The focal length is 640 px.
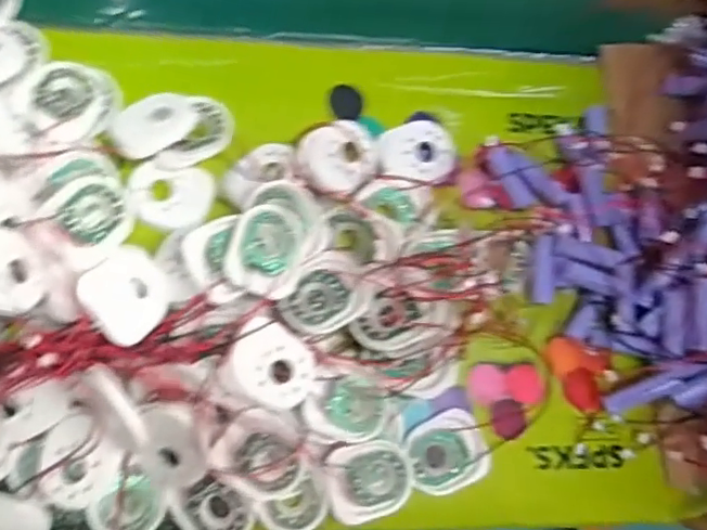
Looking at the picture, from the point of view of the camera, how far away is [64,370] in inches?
13.50

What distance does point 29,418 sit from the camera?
36.4cm

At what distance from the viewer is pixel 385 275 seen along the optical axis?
430 millimetres

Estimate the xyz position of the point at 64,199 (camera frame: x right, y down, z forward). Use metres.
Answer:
(-0.177, -0.040, 0.371)

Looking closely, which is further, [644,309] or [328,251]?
[644,309]

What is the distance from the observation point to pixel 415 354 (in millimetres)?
431

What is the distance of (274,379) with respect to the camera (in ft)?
1.260

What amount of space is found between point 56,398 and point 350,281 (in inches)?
7.92

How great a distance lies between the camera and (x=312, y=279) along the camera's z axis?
42.3cm

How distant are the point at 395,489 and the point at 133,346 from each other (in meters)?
0.194

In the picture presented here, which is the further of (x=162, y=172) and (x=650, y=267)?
(x=650, y=267)

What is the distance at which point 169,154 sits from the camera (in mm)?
418

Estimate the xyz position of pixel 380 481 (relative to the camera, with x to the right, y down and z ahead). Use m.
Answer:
(0.016, 0.143, 0.424)

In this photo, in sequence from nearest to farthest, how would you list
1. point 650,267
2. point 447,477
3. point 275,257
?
point 275,257, point 447,477, point 650,267

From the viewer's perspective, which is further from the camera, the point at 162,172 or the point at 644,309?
the point at 644,309

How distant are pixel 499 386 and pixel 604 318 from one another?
0.298ft

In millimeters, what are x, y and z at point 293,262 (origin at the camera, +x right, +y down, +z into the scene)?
(-39, -1, 408)

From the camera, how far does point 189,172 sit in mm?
424

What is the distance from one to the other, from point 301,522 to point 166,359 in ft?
0.449

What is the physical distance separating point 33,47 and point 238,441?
0.292 m

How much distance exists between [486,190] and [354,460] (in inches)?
8.70

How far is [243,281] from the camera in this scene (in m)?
0.387

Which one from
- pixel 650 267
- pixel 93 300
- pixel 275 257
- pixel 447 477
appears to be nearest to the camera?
pixel 93 300
